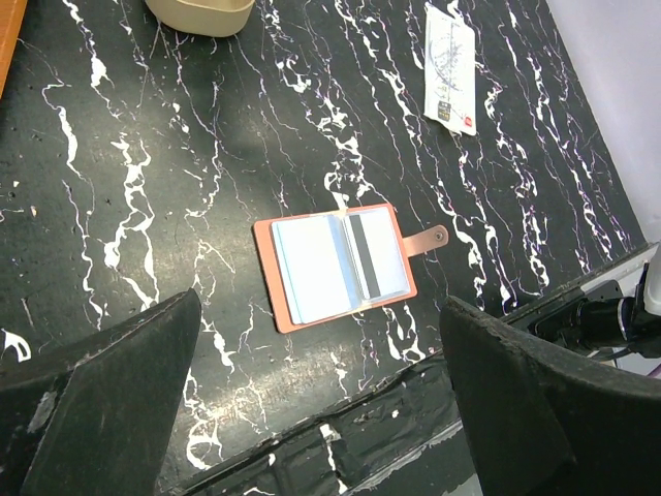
[INFO] point (460,457) depth: 0.413 m.
[INFO] camera range to point (283,35): 0.437 m.
[INFO] point (268,68) observed depth: 0.419 m.
[INFO] point (226,414) depth value: 0.330 m.
[INFO] foreground pick, point (323,178) vs point (578,115): Point (323,178).
[INFO] lens-to-point (53,296) distance: 0.297 m.
[INFO] est. distance point (226,414) to point (268,68): 0.336 m.
